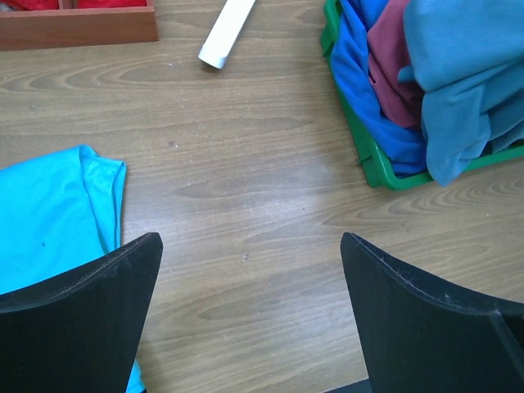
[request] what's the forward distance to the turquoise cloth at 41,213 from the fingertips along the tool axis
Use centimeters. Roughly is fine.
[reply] ~10 centimeters.
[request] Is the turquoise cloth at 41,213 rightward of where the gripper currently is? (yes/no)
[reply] No.
